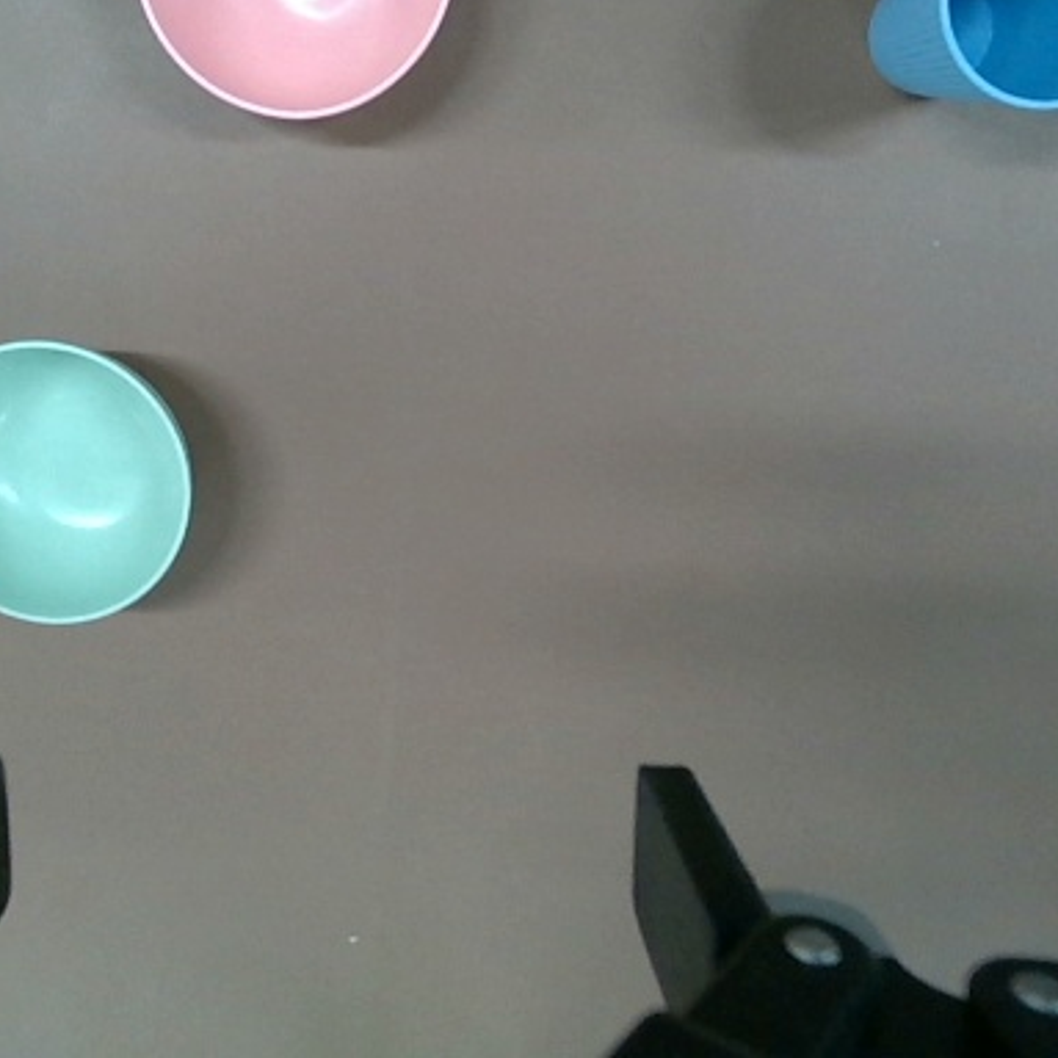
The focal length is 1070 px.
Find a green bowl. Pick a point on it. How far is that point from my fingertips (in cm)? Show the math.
Where the fingertips would meet: pixel (331, 788), depth ≈ 16.4 cm
Green bowl: pixel (48, 476), depth ≈ 54.3 cm
Ahead = object depth - fingertip depth = 54.3 - 16.4 = 37.9 cm
Right of the fingertips ≈ -16.9 cm
Down from the fingertips ≈ -2.1 cm
Straight-line distance = √(ahead² + right² + down²) = √(37.9² + (-16.9)² + (-2.1)²) = 41.6 cm
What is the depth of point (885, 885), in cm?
56.2
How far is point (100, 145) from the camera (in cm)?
51.6
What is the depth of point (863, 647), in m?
0.538
